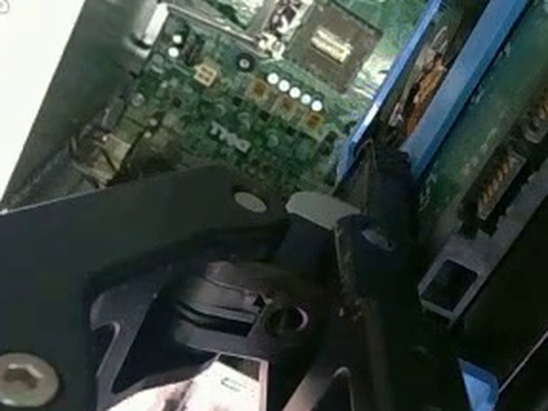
The camera is separated from point x=42, y=356 by 7.4 cm.
When point x=90, y=42 and point x=155, y=191 are compared by camera distance, the farther is point x=90, y=42.
Point x=461, y=19 lies at roughly 17.0 cm from the camera.
Comparing point x=29, y=214 with point x=280, y=10, the object at greater depth is point x=280, y=10.
Point x=206, y=84 appears at a camera distance of 45.4 cm.
